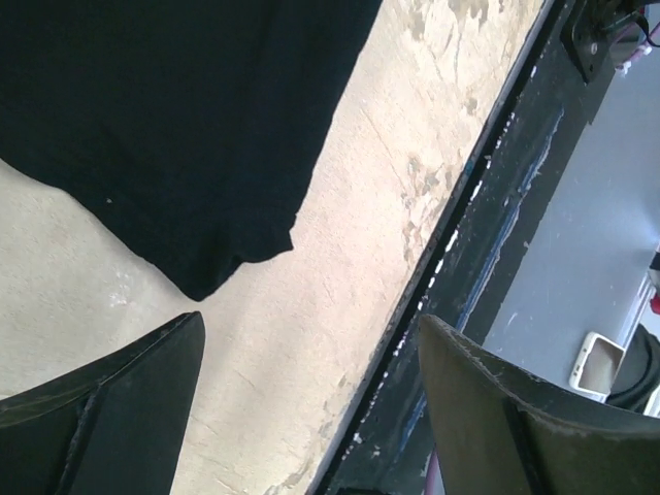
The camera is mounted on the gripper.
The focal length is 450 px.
How far into the scene is pixel (x=483, y=227), counting from the camera?
Answer: 14.7 inches, roughly.
dist pixel (x=36, y=104) to pixel (x=124, y=155)?
Answer: Close to 1.3 inches.
Which is the closer of the two, pixel (x=611, y=272) or pixel (x=36, y=104)?
Answer: Pixel (x=36, y=104) is the nearer one.
Is pixel (x=124, y=155) nearer than 4 inches to the camera or not? (yes/no)
Answer: No.
What distance separates pixel (x=601, y=64) from the camera?
Answer: The camera is 16.7 inches from pixel (x=601, y=64).
Range to pixel (x=385, y=413)?
Answer: Maybe 13.7 inches.
depth from camera for pixel (x=294, y=92)
Answer: Somewhere near 8.8 inches.
